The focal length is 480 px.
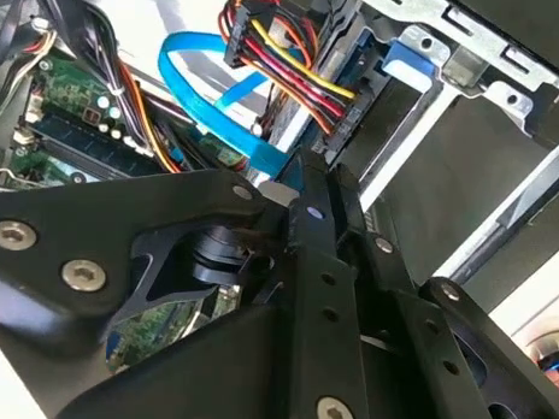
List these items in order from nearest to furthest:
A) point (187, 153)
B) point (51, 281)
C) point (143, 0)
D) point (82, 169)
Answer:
point (51, 281) < point (187, 153) < point (143, 0) < point (82, 169)

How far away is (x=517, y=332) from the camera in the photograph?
1.393 ft

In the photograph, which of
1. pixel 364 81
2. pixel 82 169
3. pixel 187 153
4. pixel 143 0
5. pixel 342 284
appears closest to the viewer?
pixel 342 284

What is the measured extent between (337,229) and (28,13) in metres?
0.23

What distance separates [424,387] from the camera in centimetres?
8.2

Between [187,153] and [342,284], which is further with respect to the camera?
[187,153]

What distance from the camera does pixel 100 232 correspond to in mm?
83

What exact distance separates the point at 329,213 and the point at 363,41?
7.6cm

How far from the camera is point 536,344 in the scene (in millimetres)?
425

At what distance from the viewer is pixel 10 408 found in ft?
0.22

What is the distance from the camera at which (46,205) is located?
83 millimetres

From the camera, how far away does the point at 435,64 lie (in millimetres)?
156

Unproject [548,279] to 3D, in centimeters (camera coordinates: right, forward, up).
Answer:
(22.4, 39.1, -5.9)

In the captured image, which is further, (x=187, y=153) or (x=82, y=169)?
(x=82, y=169)

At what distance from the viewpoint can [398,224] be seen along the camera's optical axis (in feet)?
0.99

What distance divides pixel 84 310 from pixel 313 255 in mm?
47

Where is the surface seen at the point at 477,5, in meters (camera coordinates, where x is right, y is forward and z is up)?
(0.055, 0.131, 0.057)

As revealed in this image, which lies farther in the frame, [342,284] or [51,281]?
[342,284]

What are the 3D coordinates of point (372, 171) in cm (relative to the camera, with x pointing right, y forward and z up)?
(3.6, 18.4, 1.5)

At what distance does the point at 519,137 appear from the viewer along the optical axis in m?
0.19

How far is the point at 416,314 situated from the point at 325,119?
3.61 inches

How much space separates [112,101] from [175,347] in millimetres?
279

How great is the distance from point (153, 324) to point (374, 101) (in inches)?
13.12
